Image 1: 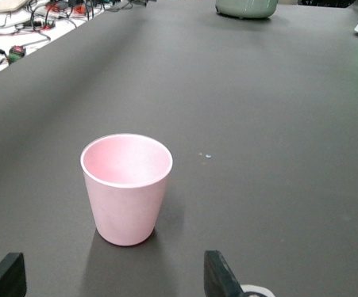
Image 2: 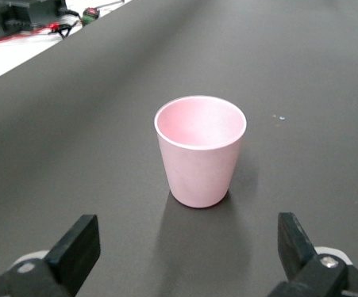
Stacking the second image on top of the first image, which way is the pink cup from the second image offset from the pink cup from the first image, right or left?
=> right
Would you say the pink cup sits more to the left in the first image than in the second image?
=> yes
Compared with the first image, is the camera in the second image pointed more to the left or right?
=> left
